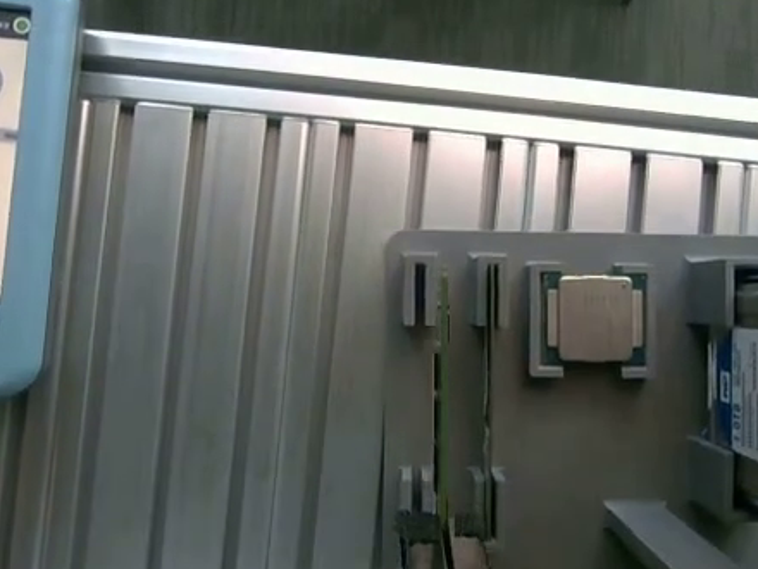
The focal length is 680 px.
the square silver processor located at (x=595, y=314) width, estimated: 39mm.
